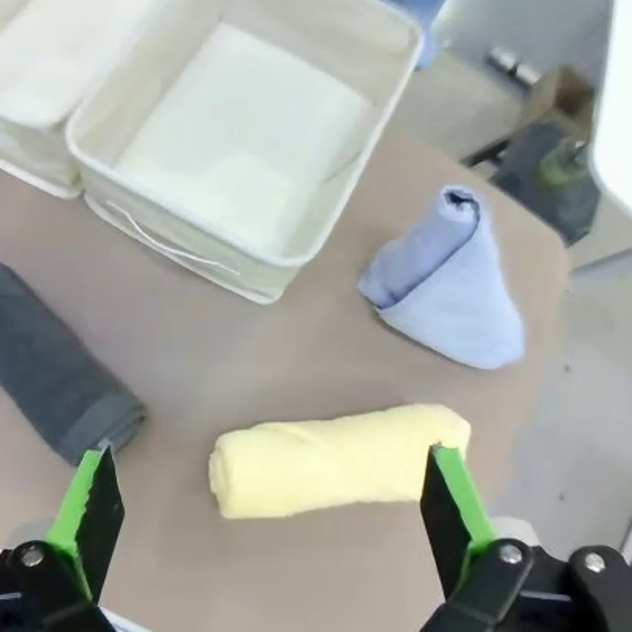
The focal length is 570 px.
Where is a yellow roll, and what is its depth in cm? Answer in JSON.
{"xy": [270, 467], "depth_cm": 45.0}
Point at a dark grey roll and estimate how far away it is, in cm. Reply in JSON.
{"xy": [80, 408], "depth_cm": 43.1}
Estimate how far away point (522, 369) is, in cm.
59.5
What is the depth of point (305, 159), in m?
0.58
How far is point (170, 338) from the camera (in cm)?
53.2
